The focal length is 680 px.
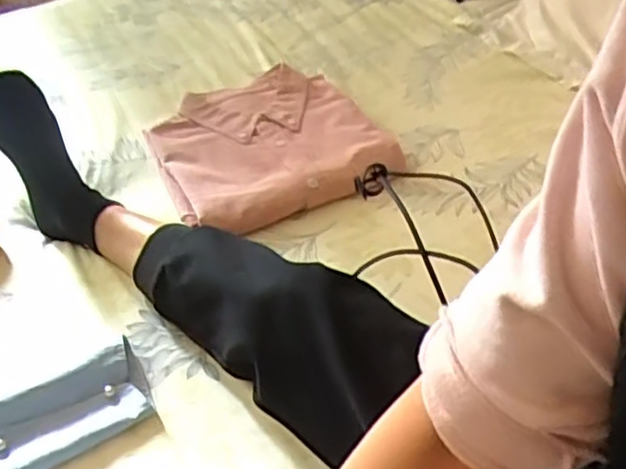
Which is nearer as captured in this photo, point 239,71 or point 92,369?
point 92,369

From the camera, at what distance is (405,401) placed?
37.0cm

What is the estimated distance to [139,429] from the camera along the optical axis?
62.5cm

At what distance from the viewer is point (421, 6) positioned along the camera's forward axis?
1.30m

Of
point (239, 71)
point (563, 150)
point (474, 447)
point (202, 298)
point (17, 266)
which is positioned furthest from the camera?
point (239, 71)

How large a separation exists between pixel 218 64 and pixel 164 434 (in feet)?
2.31

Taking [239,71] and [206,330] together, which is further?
[239,71]

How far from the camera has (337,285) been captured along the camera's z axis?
581 mm

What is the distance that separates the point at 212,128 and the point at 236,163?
88mm

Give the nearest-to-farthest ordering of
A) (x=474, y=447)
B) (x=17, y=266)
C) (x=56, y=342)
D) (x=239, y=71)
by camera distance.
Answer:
(x=474, y=447)
(x=56, y=342)
(x=17, y=266)
(x=239, y=71)

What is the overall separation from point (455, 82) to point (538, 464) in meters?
0.84

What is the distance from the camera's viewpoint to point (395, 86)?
3.507ft

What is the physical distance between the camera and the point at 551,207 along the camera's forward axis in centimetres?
27.0

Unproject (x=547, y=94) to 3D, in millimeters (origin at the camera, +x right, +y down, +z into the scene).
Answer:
(357, -213, 1023)

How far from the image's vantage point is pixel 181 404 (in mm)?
644

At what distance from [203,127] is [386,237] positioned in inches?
13.12

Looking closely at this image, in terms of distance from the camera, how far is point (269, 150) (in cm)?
90.9

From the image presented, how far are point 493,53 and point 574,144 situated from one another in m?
0.90

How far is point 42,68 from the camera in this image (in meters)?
1.21

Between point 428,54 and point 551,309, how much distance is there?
95.2cm

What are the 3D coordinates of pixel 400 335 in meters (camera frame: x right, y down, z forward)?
(0.069, 0.080, 0.535)

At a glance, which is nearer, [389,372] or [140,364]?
[389,372]

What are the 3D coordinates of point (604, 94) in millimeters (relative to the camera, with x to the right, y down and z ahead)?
(99, -48, 229)
